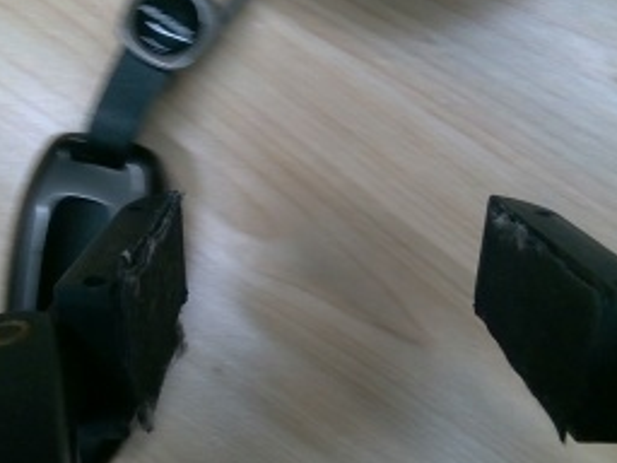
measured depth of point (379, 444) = 14 cm
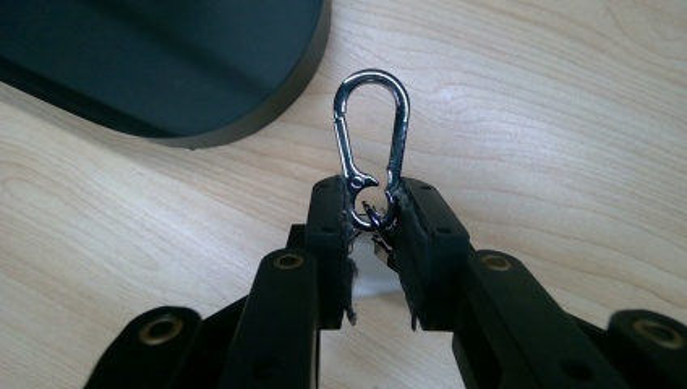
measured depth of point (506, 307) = 6 cm
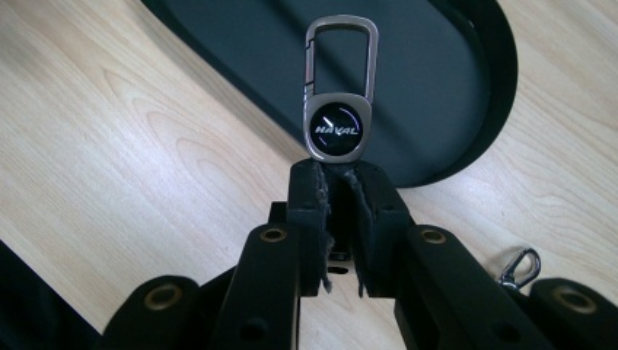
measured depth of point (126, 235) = 22 cm
